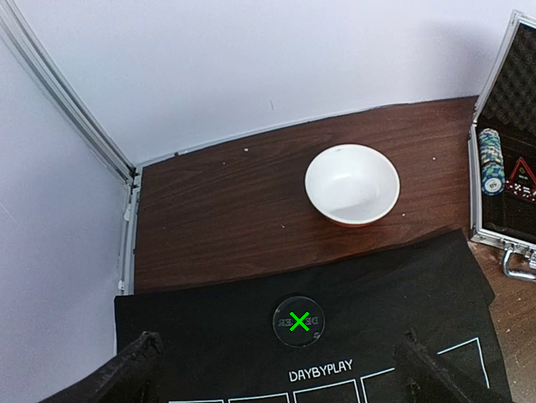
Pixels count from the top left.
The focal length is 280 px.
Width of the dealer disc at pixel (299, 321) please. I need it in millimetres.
60 mm

